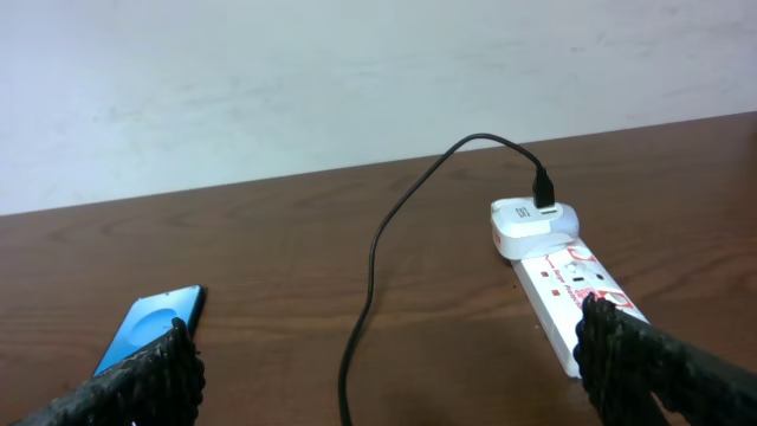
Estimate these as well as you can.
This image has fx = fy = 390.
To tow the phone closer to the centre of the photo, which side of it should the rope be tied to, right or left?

Right.

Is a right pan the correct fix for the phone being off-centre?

No.

